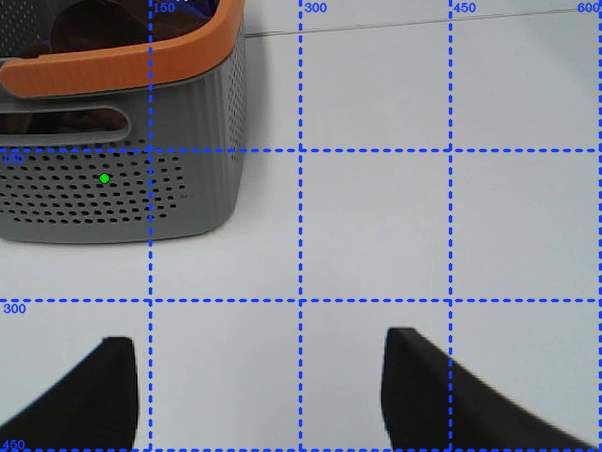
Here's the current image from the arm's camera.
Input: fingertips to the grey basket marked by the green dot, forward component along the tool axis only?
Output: about 29.5 centimetres
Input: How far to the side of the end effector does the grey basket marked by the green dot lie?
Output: 10.9 centimetres left
